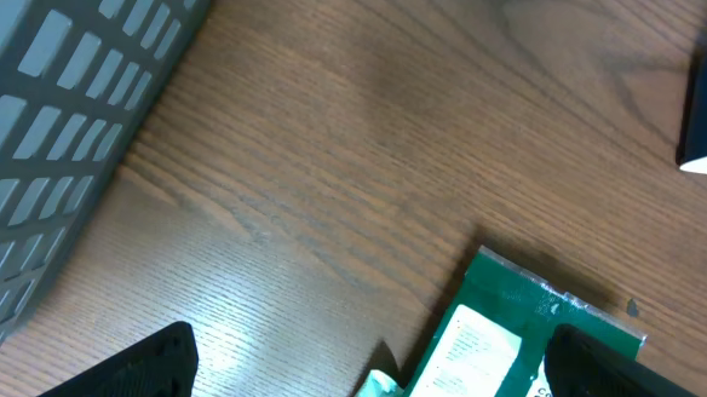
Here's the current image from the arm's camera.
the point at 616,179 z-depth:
32cm
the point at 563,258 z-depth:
32cm
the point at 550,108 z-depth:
31cm
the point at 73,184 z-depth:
23cm
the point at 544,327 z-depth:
27cm
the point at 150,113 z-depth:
30cm
